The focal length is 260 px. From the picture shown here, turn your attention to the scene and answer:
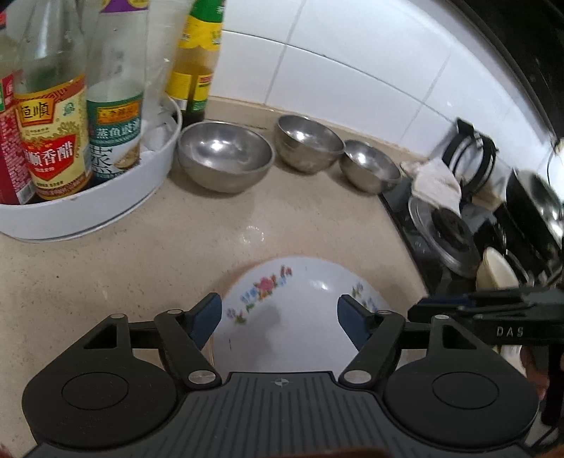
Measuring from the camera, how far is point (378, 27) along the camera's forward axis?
338 millimetres

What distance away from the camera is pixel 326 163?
1.222ft

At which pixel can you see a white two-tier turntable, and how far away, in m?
(105, 204), 0.204 m

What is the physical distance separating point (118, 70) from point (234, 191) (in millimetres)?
181

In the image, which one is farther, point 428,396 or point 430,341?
point 430,341

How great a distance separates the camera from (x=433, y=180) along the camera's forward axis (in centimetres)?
52.9

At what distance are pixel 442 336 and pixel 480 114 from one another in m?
0.743

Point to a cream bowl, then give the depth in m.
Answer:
(497,275), 0.338 m

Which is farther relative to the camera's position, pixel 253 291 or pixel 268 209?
pixel 268 209

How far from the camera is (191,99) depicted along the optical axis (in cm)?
33.3

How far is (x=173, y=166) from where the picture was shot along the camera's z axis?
32.0 cm

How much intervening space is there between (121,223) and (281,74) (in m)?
0.361

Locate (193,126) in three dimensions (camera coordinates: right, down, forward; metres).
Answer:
(-0.109, -0.140, 0.299)

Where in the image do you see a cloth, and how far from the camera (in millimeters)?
[437, 183], 533 millimeters

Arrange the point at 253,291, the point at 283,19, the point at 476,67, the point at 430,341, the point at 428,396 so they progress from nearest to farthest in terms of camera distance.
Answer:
the point at 428,396
the point at 430,341
the point at 253,291
the point at 283,19
the point at 476,67

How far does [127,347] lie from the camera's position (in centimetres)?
6.7

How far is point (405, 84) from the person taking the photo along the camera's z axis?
1.428 feet

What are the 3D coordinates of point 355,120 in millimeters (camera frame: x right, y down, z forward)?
(158, -246, 499)

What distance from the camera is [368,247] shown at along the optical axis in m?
0.341

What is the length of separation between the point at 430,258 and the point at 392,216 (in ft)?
0.316
